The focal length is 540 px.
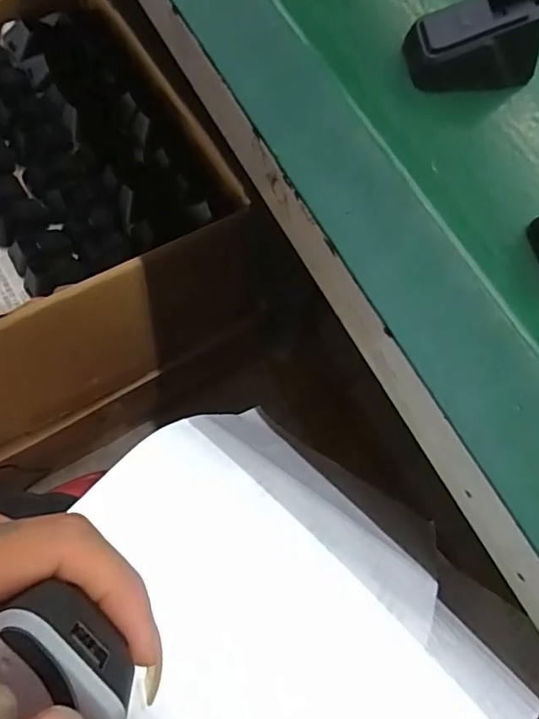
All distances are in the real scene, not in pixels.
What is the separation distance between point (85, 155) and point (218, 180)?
0.178 metres

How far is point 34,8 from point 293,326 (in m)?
0.612

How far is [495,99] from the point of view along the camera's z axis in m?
0.311

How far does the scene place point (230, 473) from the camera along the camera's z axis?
0.994ft

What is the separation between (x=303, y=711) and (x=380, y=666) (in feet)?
0.134

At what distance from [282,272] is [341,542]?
0.465 m

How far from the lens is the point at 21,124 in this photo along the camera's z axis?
2.075 feet

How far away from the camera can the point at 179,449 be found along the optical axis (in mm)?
300

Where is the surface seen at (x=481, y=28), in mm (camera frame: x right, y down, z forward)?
(111, -178, 288)

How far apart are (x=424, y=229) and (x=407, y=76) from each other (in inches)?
4.52

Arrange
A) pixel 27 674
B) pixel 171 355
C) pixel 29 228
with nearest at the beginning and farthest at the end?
pixel 27 674 < pixel 29 228 < pixel 171 355

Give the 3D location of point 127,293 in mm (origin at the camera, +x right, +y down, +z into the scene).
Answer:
(-176, -82, 634)

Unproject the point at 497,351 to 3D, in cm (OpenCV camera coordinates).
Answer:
(10.3, -0.5, 26.1)

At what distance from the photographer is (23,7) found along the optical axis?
63.0 cm

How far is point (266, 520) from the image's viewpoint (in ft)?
0.960

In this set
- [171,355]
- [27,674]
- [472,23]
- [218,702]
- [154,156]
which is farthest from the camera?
[171,355]

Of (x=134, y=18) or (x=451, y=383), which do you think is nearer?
(x=451, y=383)

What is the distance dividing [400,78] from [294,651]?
0.319m

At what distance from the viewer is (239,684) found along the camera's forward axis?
0.850 feet

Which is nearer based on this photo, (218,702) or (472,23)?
(218,702)

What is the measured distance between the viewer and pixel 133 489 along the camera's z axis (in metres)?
0.281

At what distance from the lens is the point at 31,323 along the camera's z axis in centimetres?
62.7

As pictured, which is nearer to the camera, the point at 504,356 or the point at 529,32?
the point at 504,356
